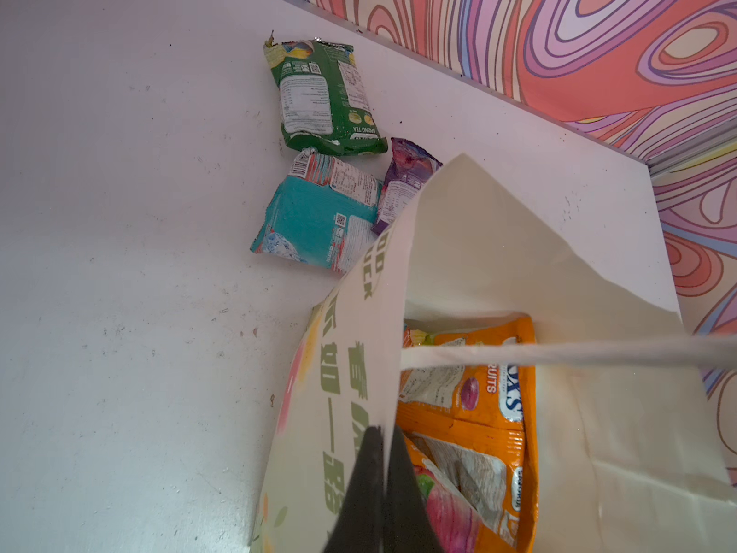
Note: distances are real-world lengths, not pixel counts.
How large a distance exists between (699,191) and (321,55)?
84.0 cm

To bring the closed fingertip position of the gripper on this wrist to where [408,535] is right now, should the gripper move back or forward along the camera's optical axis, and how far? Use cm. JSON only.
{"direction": "back", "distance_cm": 3.6}

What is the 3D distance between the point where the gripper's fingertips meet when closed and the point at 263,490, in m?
0.218

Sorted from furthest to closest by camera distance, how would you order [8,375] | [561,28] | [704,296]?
[704,296] > [561,28] > [8,375]

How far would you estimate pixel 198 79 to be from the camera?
0.345 metres

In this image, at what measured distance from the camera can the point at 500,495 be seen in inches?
7.58

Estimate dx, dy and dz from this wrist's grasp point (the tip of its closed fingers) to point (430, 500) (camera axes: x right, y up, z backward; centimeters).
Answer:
(3.4, -7.4, -8.6)

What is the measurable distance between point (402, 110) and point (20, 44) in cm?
40.4

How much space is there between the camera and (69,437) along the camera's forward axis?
0.246 meters

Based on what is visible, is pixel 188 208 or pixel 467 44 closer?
pixel 188 208

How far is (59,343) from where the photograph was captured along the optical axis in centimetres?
25.5

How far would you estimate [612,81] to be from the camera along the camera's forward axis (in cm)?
54.6

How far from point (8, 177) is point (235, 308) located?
207mm

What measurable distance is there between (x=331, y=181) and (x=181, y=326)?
0.195 m

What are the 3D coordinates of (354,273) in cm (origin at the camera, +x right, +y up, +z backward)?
(-0.5, 0.1, -12.9)

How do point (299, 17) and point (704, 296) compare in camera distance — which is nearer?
point (299, 17)

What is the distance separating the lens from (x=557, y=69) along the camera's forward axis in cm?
53.0

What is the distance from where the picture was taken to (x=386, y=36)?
489mm

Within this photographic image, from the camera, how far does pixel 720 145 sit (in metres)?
0.633

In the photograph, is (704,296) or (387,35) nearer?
(387,35)

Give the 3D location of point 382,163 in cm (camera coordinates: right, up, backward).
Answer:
(2.0, 14.3, -41.5)

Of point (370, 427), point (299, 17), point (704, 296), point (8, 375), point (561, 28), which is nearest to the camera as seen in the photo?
point (370, 427)

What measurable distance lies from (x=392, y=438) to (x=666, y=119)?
0.879 meters

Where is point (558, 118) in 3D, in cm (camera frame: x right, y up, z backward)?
(39.6, 30.8, -62.9)

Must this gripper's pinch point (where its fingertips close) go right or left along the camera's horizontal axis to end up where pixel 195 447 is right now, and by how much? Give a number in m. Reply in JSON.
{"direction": "left", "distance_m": 0.152}

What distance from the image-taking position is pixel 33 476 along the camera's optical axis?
0.235m

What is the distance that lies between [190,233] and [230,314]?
0.278 feet
